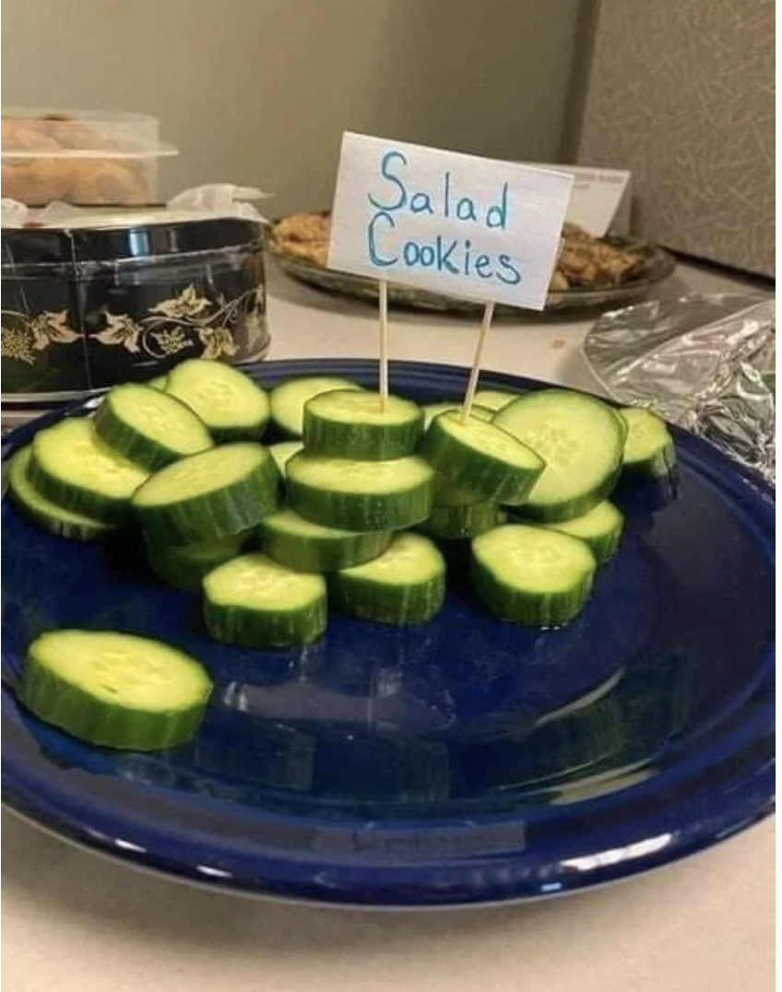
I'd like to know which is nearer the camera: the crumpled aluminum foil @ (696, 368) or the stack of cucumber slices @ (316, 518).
stack of cucumber slices
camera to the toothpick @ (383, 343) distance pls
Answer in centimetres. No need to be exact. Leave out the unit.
60
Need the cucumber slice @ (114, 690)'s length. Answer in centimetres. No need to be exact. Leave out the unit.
5
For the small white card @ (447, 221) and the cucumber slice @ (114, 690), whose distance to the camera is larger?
small white card
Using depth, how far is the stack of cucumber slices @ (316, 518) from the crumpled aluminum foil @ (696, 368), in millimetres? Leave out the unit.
285
